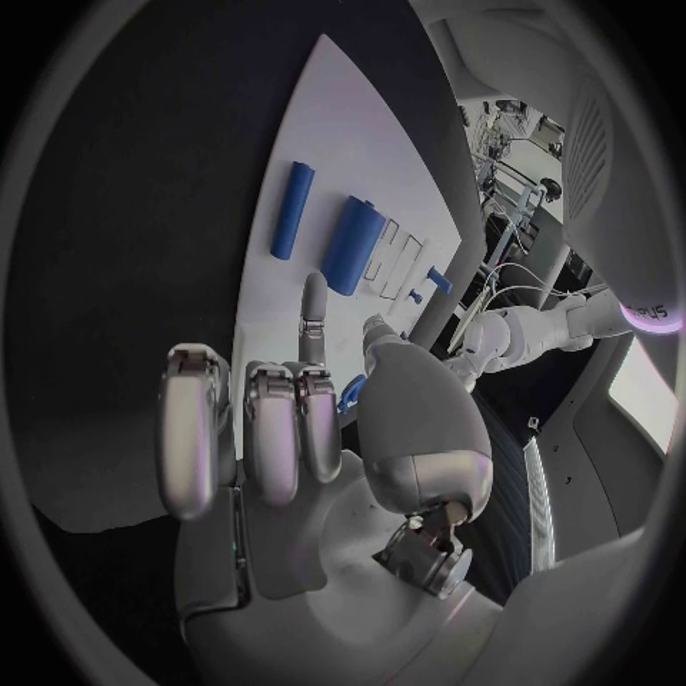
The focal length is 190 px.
Give me the direct distance from the surface at column 420, row 259 to the cylinders located at column 350, row 243.
16.5 cm

Given 20 cm, is the cylinders located at column 350, row 243 nearer the camera than that? Return a boolean.
true

Find which of the surface at column 199, row 239 and the surface at column 382, row 213 lies farther from the camera.
the surface at column 382, row 213

Quick check: how far is the surface at column 340, row 185 from the surface at column 336, row 189?
0.5 cm

Next: the surface at column 420, row 259 or the surface at column 340, row 185, which is closer to the camera?
the surface at column 340, row 185

Which is the more distant of the surface at column 282, row 355 and the surface at column 486, row 402?
the surface at column 486, row 402

What's the depth to the surface at column 336, row 189?
13.1 cm

